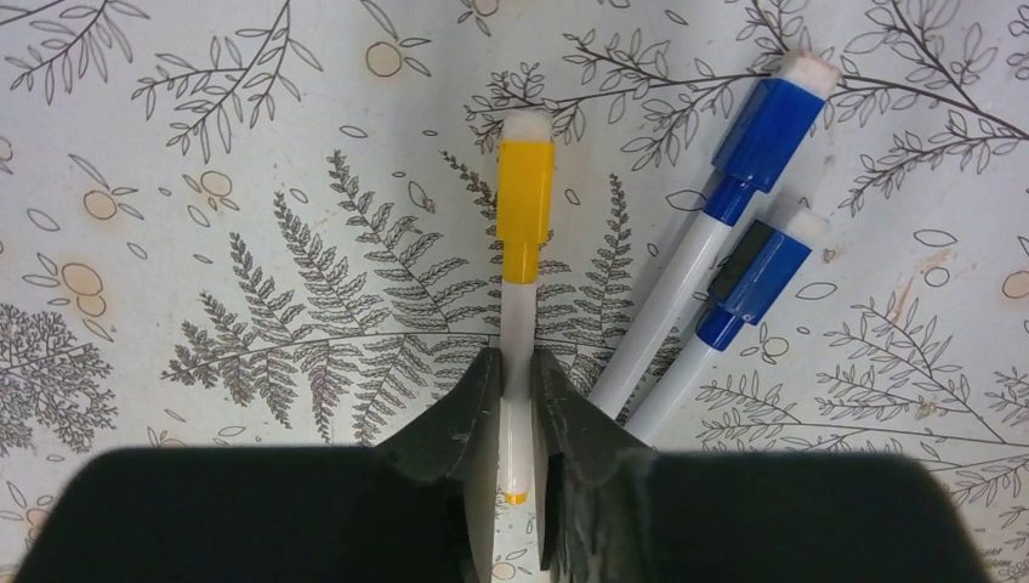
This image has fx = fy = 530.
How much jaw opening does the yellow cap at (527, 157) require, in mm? 12 millimeters.
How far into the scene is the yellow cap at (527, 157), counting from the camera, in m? 0.116 meters.
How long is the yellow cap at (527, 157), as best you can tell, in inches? 1.4 inches.
